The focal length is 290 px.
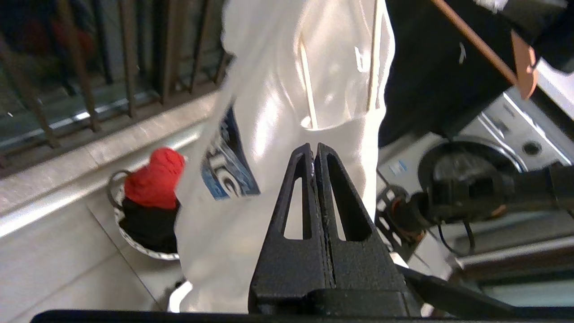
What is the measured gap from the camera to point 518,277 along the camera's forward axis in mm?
1215

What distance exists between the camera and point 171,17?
0.832m

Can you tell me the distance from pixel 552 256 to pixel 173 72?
1584mm

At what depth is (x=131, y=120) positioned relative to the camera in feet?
3.365

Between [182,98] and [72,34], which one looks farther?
[182,98]

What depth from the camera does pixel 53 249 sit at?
0.929 m

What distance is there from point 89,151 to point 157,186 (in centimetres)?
22.9

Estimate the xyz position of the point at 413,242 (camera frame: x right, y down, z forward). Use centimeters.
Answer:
(28.1, 17.0, 63.9)

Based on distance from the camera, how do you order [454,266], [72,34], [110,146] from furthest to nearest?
[454,266] > [110,146] > [72,34]

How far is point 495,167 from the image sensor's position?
1150 millimetres

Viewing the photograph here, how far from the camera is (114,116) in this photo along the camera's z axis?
98.9 centimetres

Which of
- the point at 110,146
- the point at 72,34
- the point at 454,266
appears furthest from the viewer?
the point at 454,266

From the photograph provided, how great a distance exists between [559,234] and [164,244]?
145.9 centimetres

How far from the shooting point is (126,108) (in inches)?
39.62

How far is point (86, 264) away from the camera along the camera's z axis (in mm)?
954

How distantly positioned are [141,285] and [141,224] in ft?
0.858

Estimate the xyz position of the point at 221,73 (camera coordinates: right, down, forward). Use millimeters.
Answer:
(-267, -377, 1191)

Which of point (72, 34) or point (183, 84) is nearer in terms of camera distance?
point (72, 34)

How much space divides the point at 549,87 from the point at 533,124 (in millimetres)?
127

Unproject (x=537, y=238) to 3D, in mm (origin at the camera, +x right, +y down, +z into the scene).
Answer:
(1035, 300, 1181)

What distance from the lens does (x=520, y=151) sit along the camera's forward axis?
1.059 metres

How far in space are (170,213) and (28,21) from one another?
1.894 feet

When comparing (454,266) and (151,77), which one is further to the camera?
(454,266)
